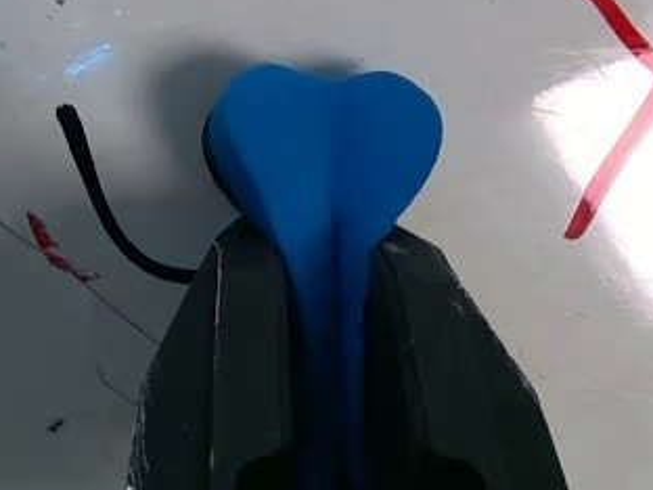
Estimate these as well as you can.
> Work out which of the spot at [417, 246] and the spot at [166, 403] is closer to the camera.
The spot at [166, 403]
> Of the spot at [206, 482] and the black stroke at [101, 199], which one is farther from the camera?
The black stroke at [101, 199]
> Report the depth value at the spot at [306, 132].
112 mm
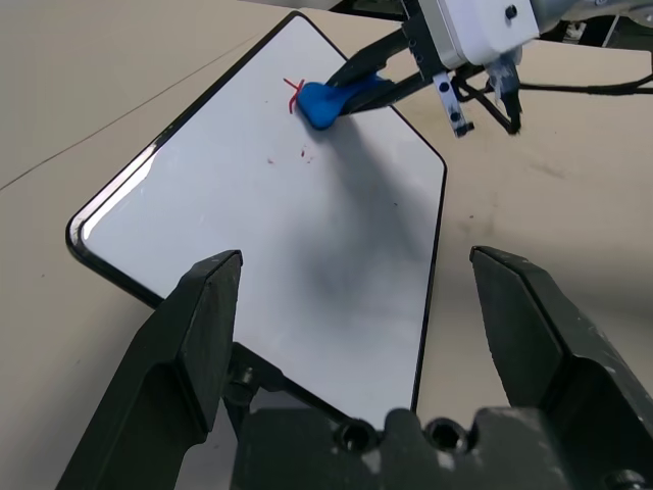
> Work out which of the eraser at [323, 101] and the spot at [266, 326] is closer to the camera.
The spot at [266, 326]
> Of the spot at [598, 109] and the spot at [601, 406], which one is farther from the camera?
The spot at [598, 109]
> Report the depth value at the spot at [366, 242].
271 mm
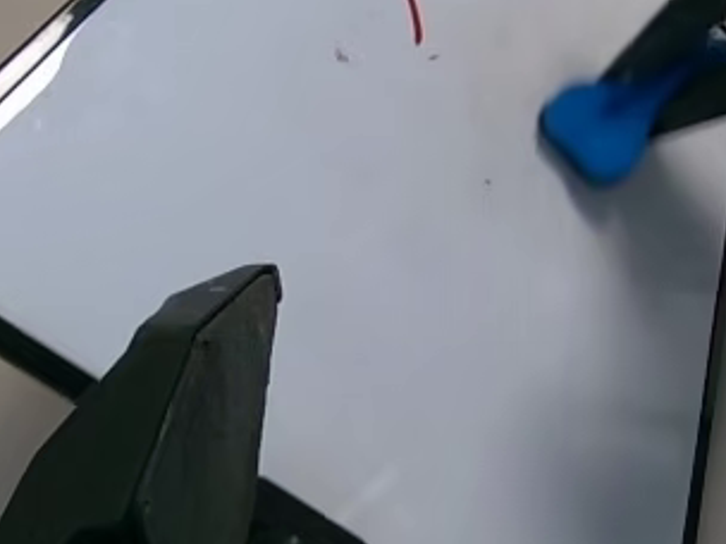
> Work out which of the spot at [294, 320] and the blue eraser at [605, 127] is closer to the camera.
The spot at [294, 320]
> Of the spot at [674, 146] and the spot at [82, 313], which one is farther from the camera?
The spot at [674, 146]
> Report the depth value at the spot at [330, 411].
197 mm
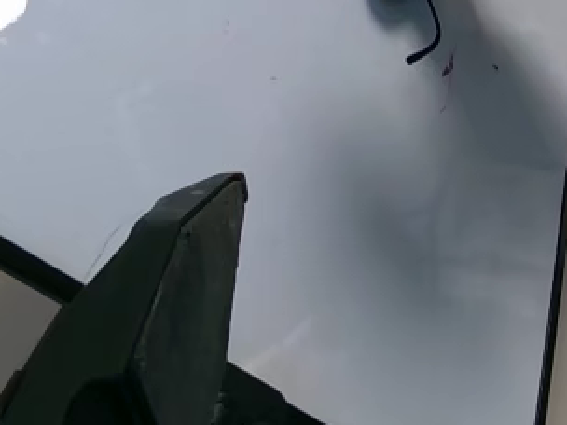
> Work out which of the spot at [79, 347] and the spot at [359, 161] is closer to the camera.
The spot at [79, 347]
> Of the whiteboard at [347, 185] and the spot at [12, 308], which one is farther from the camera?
The spot at [12, 308]
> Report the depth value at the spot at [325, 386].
191 mm
